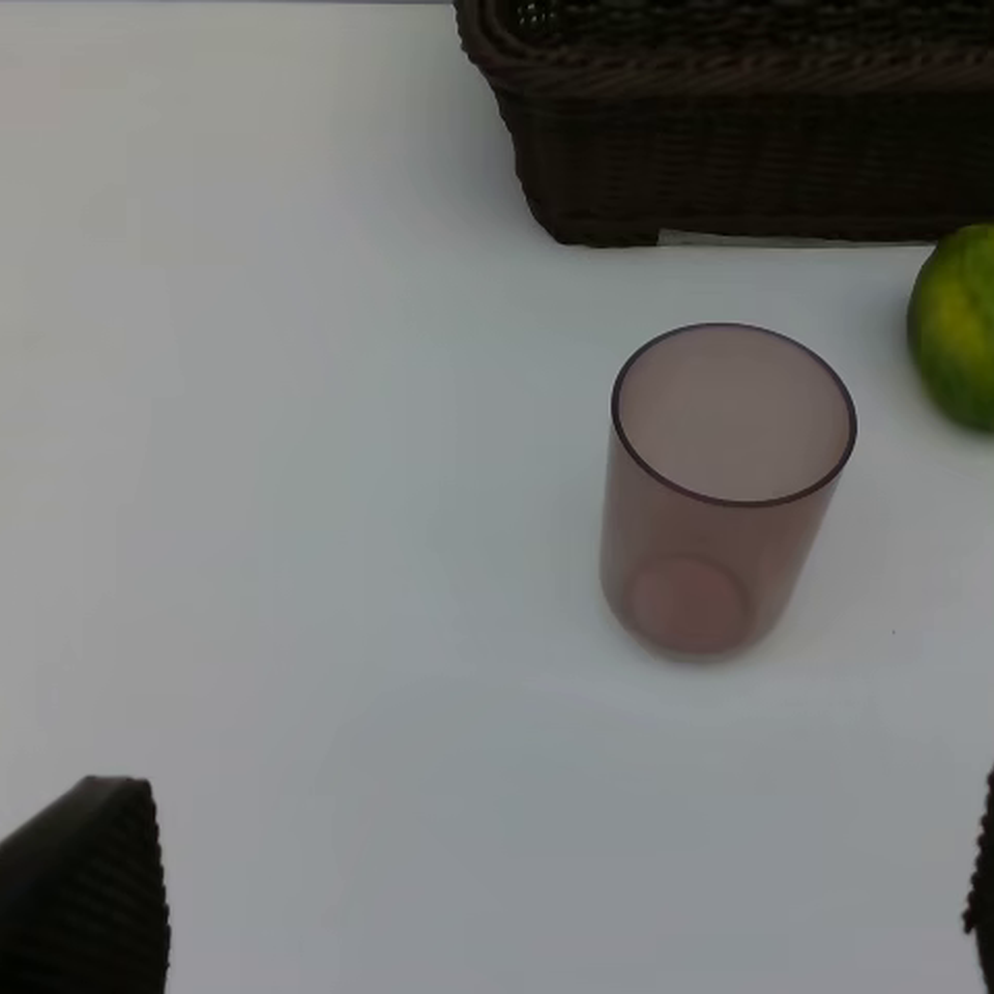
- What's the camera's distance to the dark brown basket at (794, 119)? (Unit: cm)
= 46.2
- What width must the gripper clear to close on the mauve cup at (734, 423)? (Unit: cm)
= 6.4
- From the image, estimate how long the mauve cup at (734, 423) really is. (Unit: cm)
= 10.5
